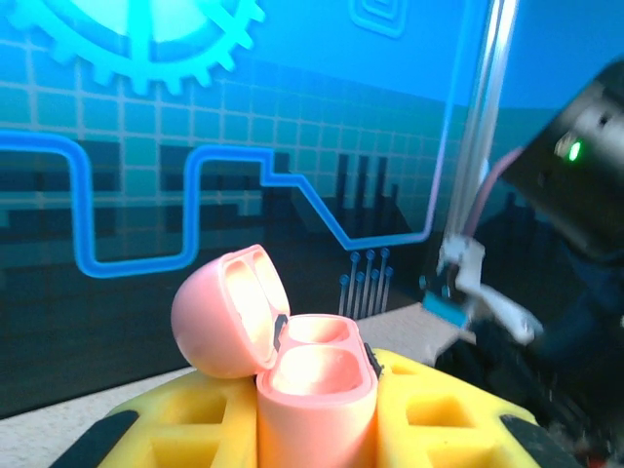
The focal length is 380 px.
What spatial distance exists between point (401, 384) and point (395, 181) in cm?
61.8

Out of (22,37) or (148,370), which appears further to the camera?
(148,370)

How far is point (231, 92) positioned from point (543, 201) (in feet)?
1.271

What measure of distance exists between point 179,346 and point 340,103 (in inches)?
21.04

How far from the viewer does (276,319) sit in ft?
0.291

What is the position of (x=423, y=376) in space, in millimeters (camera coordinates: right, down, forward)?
(23, 29, 76)

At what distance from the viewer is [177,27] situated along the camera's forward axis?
0.407m

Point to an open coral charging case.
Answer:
(316, 389)

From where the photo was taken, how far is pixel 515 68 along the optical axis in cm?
68.1

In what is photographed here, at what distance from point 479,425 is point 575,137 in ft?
0.451

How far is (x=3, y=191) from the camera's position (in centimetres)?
35.3

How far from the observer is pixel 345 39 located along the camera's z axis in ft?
1.752

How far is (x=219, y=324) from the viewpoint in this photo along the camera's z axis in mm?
66

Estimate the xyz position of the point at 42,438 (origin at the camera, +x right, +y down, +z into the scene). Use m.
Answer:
(-0.269, 0.204, 0.375)

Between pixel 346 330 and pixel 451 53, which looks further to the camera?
pixel 451 53

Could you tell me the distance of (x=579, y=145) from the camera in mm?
151

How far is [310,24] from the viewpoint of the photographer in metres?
0.497

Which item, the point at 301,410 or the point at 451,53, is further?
the point at 451,53
